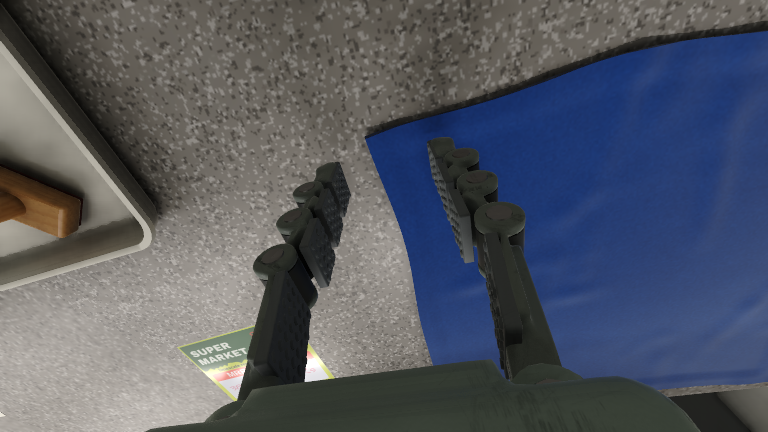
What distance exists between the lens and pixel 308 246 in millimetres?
103

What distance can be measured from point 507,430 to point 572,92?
18.9 centimetres

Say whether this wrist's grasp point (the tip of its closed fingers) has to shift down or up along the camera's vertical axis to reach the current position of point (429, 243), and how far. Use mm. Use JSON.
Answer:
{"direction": "down", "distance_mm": 36}

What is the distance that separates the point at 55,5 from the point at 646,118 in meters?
0.337

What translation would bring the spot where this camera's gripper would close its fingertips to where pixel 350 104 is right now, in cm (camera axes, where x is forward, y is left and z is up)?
(3.0, 2.2, 5.2)

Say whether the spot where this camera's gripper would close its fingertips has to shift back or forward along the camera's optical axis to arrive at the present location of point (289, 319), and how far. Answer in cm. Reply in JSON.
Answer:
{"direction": "back", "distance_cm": 6.4}

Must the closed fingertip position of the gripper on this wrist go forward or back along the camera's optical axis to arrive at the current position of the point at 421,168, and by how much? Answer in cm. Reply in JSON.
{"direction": "forward", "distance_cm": 4.4}

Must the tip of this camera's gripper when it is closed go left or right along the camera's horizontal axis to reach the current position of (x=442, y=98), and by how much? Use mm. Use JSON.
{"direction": "right", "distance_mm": 33}

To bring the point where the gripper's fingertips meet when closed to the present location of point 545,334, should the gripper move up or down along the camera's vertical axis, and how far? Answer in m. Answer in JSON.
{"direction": "down", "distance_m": 0.041}

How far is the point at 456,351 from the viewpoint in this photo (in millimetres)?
278

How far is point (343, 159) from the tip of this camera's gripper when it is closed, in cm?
5.9

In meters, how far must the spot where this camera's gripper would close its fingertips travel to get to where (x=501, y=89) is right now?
0.093

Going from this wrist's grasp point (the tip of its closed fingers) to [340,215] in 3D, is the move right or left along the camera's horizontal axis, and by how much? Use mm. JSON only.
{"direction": "left", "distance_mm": 24}

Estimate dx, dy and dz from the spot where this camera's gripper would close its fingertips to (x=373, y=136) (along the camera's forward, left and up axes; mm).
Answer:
(32, 8, 33)

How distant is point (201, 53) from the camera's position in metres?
0.168

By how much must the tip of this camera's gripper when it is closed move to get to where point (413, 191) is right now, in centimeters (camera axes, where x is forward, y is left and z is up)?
(5.2, -1.9, 0.1)

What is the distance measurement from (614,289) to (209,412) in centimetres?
43.9

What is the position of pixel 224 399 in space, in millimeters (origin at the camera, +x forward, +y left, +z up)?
(331, 179, -206)

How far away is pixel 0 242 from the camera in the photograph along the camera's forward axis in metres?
0.232

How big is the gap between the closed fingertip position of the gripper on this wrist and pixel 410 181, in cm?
5.1
